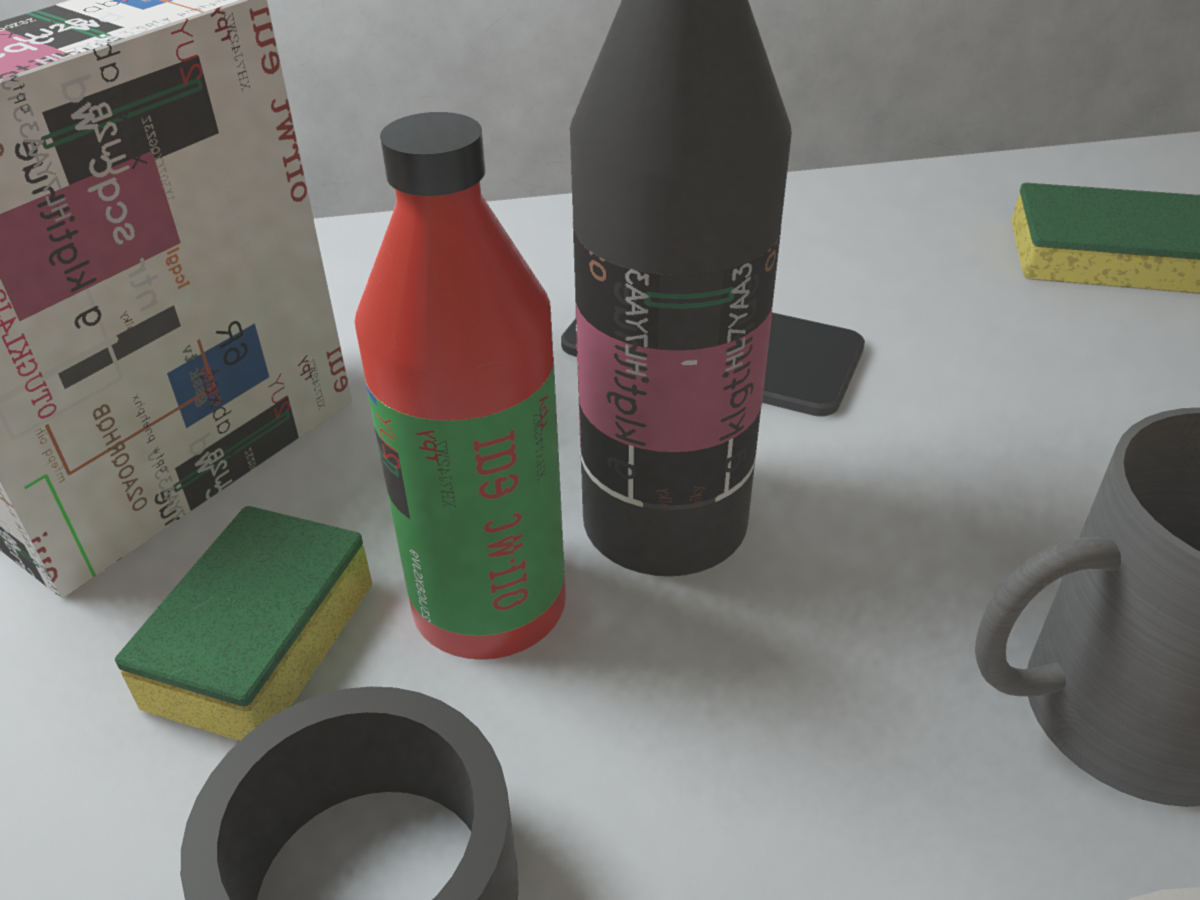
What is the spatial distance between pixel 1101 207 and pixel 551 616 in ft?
1.467

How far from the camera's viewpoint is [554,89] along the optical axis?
96.7 cm

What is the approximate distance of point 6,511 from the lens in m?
0.419

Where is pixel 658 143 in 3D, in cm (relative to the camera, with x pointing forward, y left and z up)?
(32.7, -1.8, 9.6)

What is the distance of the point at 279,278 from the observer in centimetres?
47.3

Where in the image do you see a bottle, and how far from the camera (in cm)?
[463, 400], 33.2 cm

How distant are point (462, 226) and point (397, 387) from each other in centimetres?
5.6

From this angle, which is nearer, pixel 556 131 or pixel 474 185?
pixel 474 185

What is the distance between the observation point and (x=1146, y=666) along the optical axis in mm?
334

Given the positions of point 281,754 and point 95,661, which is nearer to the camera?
point 281,754

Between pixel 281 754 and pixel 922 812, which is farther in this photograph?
pixel 922 812

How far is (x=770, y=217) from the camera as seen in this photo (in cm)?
35.5

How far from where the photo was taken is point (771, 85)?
1.108 ft

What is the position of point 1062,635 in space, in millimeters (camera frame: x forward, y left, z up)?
(368, -164, -66)

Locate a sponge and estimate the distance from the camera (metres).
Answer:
(247,623), 0.392 metres

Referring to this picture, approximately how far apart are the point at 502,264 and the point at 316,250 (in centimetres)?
19.3

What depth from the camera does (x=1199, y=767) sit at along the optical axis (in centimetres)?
34.9

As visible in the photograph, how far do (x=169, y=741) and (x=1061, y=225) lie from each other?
55.1cm

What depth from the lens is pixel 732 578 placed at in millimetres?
448
